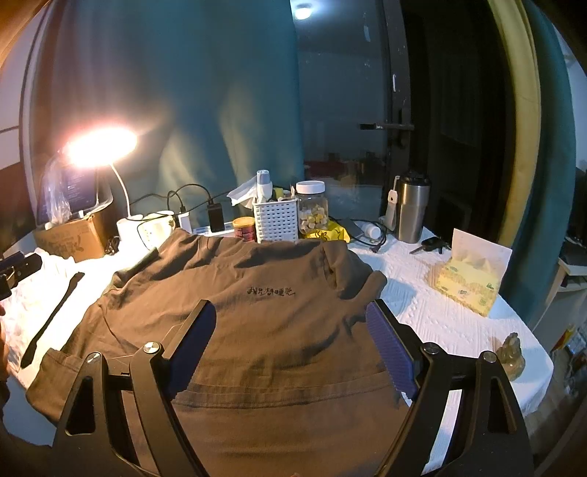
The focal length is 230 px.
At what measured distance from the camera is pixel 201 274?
43.5 centimetres

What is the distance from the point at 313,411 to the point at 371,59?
77.7 cm

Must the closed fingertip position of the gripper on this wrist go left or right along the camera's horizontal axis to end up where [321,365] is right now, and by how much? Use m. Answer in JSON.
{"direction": "right", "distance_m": 0.037}

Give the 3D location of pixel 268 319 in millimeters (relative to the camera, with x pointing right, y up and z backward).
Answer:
(-34, -119, -323)

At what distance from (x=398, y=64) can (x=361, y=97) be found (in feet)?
0.548

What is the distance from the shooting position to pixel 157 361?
63 mm

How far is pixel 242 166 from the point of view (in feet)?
1.723

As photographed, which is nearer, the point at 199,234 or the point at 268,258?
the point at 268,258

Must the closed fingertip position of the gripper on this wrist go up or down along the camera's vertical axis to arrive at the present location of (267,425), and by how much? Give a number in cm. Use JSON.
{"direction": "down", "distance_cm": 15.6}

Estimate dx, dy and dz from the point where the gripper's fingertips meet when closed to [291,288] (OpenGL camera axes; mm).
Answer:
(-1, -46, -250)

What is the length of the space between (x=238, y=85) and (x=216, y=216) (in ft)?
1.053

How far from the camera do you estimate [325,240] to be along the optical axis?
18.89 inches

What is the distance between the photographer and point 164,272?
0.422 meters

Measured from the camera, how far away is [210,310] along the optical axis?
10.4cm

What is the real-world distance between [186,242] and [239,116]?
1.025 ft

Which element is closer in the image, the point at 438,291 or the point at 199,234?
the point at 438,291

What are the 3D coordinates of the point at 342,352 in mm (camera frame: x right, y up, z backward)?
(65, -145, -260)

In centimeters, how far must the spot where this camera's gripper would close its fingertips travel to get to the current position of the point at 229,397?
17.7

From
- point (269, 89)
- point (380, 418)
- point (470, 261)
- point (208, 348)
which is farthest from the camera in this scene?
point (269, 89)

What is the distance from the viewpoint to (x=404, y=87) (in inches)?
18.98

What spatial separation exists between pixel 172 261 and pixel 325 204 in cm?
36.1

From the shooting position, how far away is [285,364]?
0.822 feet

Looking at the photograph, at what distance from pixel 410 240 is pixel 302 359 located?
405 mm

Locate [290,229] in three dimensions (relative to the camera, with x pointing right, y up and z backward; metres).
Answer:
(-0.001, 0.022, -0.514)

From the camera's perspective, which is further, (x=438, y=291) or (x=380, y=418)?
(x=438, y=291)

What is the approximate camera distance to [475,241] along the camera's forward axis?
28.0 cm

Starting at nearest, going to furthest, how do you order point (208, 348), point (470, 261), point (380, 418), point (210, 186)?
point (380, 418), point (208, 348), point (470, 261), point (210, 186)
